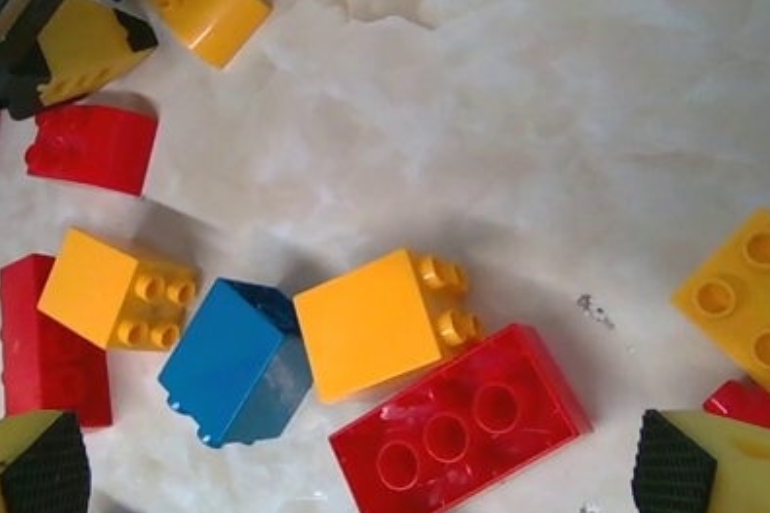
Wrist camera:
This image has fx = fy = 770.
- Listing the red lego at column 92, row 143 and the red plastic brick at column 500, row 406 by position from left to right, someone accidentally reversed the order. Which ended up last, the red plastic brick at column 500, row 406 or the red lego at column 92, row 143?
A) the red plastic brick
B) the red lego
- B
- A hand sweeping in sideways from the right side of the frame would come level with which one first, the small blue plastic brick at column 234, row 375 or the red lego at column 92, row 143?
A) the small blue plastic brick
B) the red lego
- A
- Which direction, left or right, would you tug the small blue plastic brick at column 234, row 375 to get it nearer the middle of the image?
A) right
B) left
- A
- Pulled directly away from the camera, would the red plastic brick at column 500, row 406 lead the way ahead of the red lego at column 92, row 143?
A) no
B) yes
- A
